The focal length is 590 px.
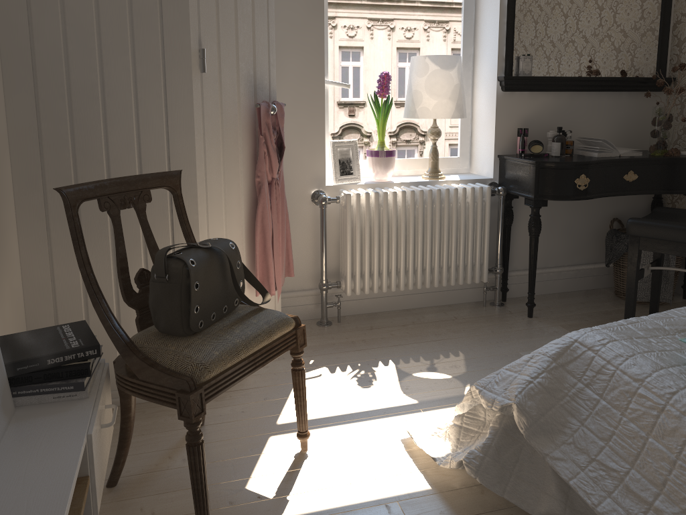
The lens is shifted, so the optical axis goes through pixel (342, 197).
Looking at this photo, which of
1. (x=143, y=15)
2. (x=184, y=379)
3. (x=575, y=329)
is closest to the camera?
(x=184, y=379)

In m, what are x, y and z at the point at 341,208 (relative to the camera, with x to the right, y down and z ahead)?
(-0.01, 0.05, 2.98)

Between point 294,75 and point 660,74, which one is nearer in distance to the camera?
point 294,75

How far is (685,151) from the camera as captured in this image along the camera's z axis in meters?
3.23

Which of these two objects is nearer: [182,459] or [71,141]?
[182,459]

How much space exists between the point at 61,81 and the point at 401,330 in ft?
6.11

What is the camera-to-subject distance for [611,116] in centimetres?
340

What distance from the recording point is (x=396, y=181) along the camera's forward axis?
314 cm

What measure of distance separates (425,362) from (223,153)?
4.05 ft

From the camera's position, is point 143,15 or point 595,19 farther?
point 595,19

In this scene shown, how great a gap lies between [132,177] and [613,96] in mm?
2735

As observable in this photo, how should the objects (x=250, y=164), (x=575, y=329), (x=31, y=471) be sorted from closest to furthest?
(x=31, y=471) → (x=250, y=164) → (x=575, y=329)

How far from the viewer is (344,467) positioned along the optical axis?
1.84 m

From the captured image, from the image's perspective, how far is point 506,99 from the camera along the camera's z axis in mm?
3193

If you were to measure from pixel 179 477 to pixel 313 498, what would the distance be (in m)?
0.42

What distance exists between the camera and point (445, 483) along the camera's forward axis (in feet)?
5.76

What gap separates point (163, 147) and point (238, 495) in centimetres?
117

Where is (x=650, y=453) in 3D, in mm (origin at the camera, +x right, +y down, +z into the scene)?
(667, 553, 1280)

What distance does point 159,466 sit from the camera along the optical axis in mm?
1842

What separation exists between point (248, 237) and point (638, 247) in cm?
174

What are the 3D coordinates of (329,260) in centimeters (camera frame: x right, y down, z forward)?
(-7, 32, 306)

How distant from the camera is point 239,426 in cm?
206

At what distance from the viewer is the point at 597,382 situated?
148 cm
